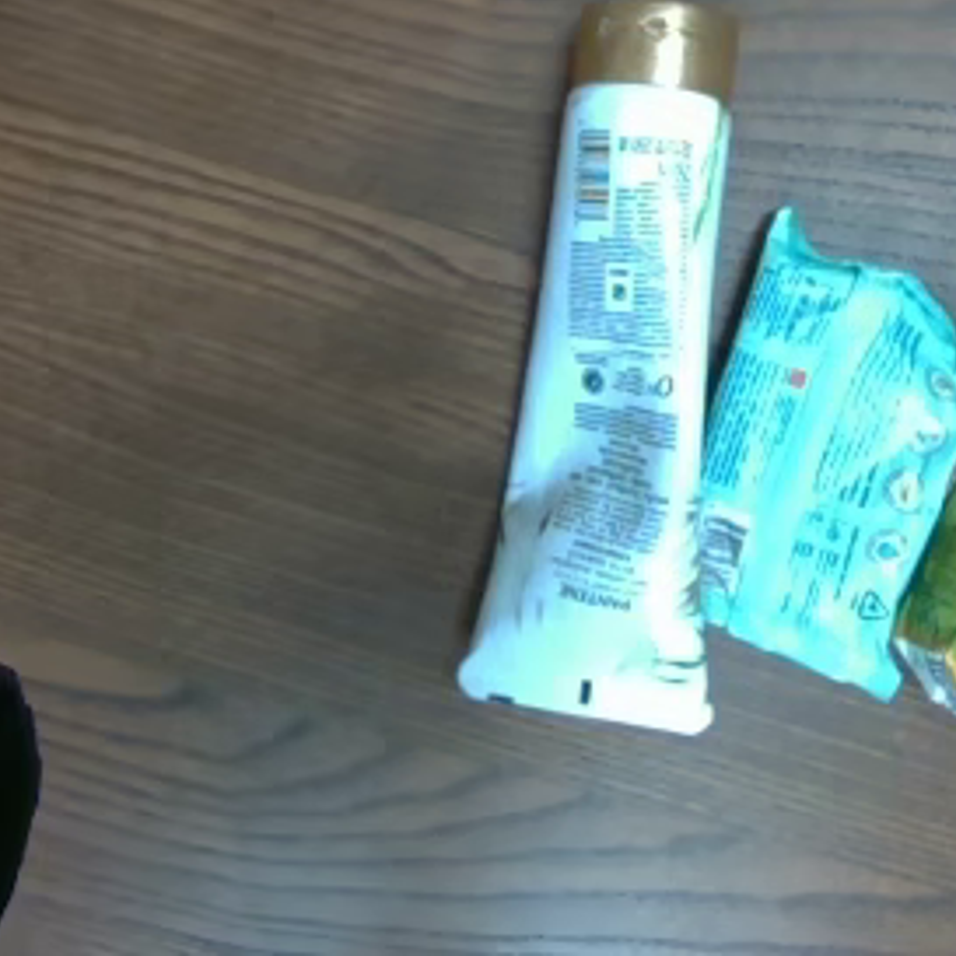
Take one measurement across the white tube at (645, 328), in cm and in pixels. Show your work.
True size ≈ 21.0 cm
Opposite edges: (581, 712), (699, 7)
Size in pixels = √((699 - 581)² + (712 - 7)²) = 715 px
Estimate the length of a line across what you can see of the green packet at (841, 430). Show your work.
True size ≈ 11.9 cm
Opposite edges: (771, 648), (892, 275)
Size in pixels = √((892 - 771)² + (648 - 275)²) = 392 px
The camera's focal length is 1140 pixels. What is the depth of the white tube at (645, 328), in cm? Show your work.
Distance = focal length × true size / size in pixels = 1140 × 21.0 / 715 = 33.5 cm
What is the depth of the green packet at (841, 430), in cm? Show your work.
Distance = focal length × true size / size in pixels = 1140 × 11.9 / 392 = 34.6 cm
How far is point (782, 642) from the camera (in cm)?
34.7
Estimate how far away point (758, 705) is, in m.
0.367
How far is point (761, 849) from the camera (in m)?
0.367
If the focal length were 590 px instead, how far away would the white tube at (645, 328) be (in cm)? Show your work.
Distance = focal length × true size / size in pixels = 590 × 21.0 / 715 = 17.3 cm
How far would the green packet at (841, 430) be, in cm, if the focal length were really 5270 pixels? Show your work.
Distance = focal length × true size / size in pixels = 5270 × 11.9 / 392 = 160.0 cm
